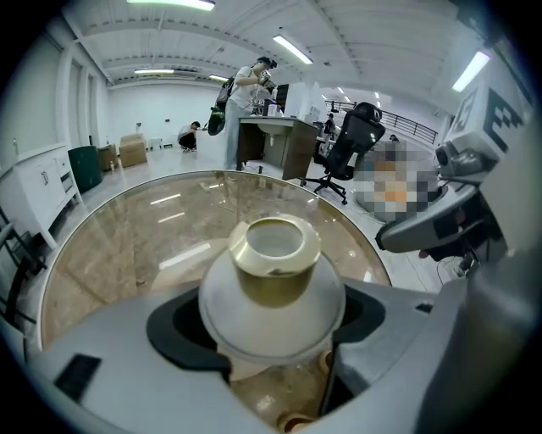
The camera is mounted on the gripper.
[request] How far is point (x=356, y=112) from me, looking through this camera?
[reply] approx. 84.8 cm
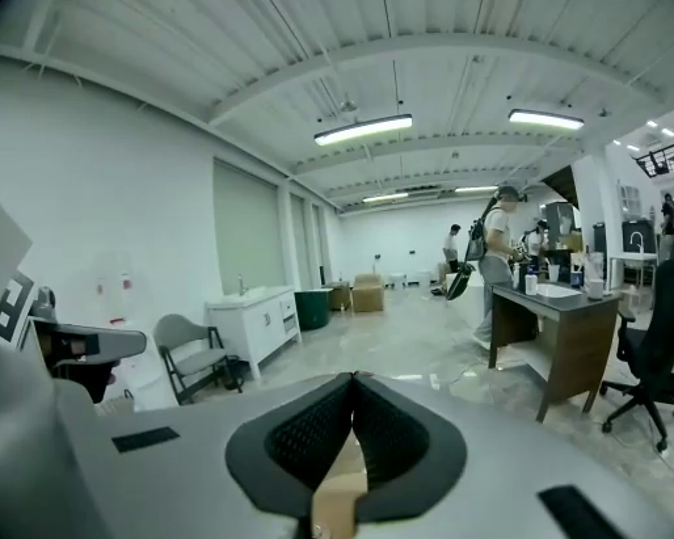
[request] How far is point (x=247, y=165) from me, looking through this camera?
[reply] approx. 261.4 cm
